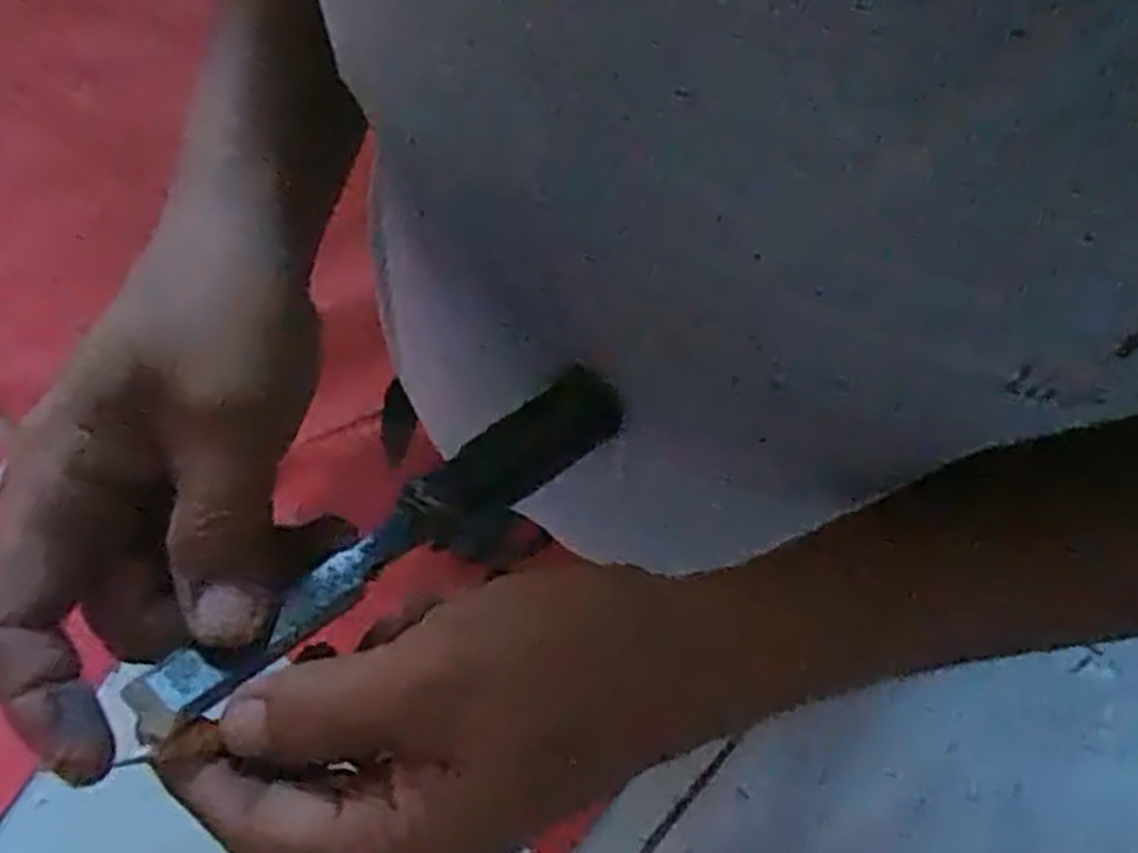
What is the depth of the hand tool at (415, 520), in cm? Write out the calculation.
Opposite edges: (141, 722), (611, 389)
Physical size across the view ≈ 17.4 cm
Size in the image = √((611 - 141)² + (722 - 389)²) = 576 px
Focal length ≈ 960 px
Distance = focal length · physical size / size in the image = 960 · 17.4 / 576 = 29.0 cm
